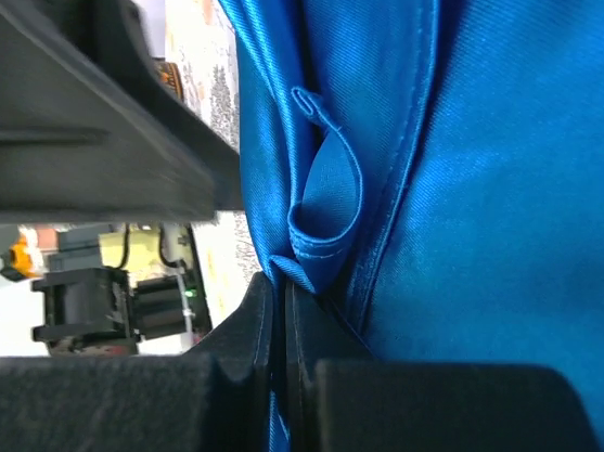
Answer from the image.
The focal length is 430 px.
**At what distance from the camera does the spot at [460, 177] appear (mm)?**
That's 88 millimetres.

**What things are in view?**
Stitched cloth, dark gripper fingers, a speckled pale surface, and blurry black and yellow items in the background

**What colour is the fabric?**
Bright blue

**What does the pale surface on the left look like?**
It is whitish with dark speckles and worn-looking marks.

